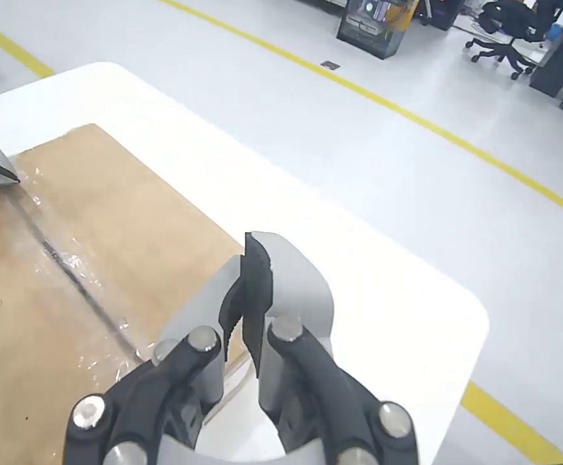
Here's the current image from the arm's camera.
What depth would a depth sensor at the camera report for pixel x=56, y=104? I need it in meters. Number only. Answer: 0.61
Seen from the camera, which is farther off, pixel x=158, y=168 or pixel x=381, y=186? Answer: pixel x=381, y=186
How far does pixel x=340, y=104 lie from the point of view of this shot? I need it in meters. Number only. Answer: 2.02
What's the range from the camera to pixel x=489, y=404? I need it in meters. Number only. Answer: 1.02
